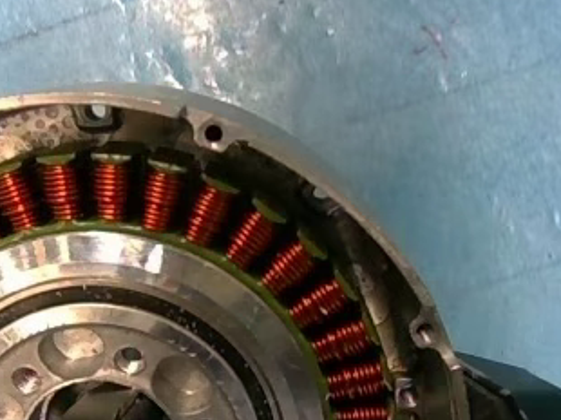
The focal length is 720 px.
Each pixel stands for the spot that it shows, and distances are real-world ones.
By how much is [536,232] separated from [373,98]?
3.6 centimetres

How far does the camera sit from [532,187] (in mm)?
126

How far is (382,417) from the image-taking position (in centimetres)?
9.4

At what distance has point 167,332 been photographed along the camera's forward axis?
9.0 cm

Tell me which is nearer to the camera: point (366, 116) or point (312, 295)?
point (312, 295)

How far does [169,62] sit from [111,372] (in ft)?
0.19

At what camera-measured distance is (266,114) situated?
0.415 ft

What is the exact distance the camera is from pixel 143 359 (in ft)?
0.30

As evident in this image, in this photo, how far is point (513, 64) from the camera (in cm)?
12.6

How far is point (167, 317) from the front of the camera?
0.09 metres

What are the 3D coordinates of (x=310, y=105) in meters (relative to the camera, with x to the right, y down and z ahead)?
(0.005, -0.018, 0.127)

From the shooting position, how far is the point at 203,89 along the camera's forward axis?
0.416ft

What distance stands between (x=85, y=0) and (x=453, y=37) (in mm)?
63

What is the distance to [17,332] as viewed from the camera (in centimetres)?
9.0

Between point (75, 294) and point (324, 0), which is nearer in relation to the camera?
point (75, 294)

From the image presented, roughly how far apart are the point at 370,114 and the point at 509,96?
23 mm

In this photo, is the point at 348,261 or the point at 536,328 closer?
the point at 348,261

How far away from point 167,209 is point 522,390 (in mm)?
48

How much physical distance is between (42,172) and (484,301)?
0.256 feet

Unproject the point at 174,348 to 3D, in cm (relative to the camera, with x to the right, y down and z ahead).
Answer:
(-1.4, 1.8, 9.0)

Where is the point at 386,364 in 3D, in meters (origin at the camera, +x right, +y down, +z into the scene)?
(0.014, 0.021, 0.094)
